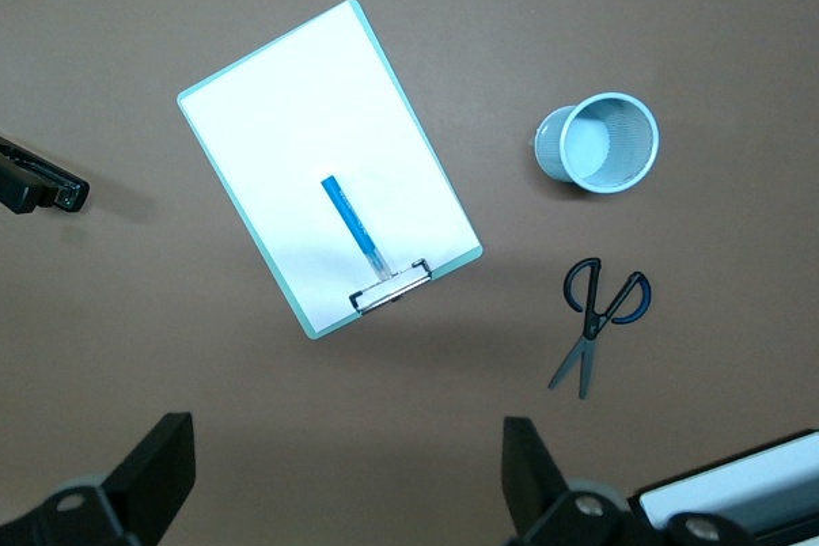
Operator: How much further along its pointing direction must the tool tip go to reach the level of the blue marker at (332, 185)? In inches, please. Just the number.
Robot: 16.3
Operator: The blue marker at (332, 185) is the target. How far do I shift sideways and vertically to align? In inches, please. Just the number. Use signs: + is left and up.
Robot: 1.8, 2.8
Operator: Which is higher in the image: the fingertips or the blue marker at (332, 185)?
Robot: the blue marker at (332, 185)
